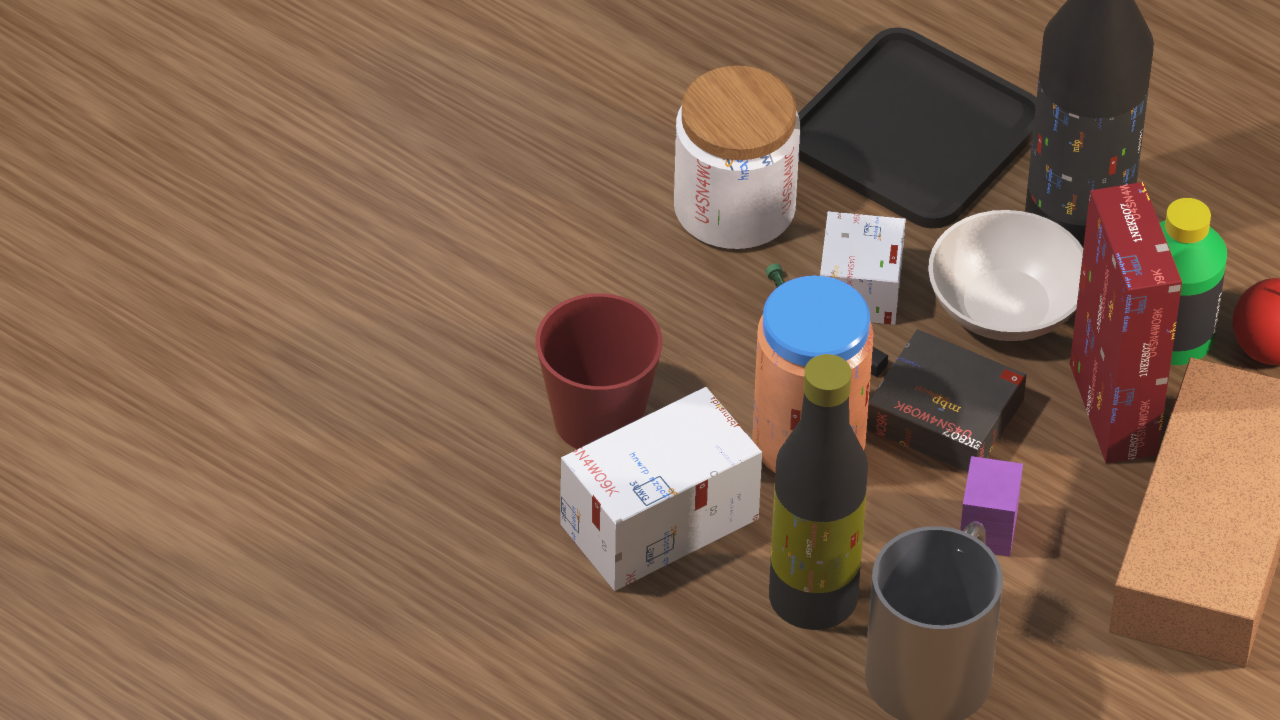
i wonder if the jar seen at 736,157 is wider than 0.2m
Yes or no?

no

